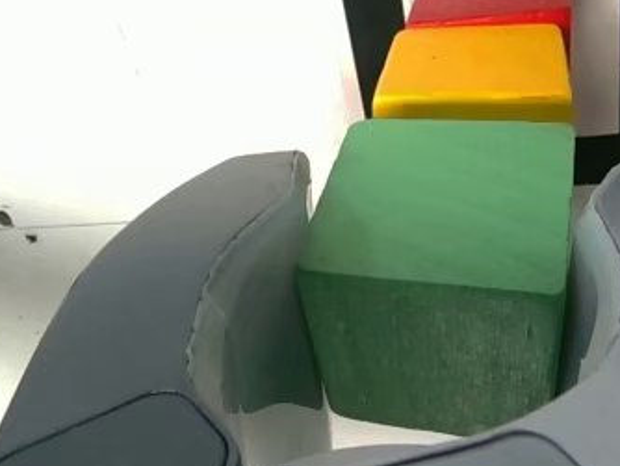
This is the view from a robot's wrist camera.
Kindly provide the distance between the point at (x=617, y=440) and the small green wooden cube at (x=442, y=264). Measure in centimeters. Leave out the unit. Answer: 4.7
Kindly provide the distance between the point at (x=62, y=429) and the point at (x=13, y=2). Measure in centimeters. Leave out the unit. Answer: 21.3
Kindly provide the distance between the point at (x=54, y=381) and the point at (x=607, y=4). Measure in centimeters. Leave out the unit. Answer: 18.7
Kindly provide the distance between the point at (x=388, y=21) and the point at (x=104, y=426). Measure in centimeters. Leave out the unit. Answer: 17.6
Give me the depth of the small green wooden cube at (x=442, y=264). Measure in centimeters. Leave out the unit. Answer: 10.7
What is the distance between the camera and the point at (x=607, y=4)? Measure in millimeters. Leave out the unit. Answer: 205
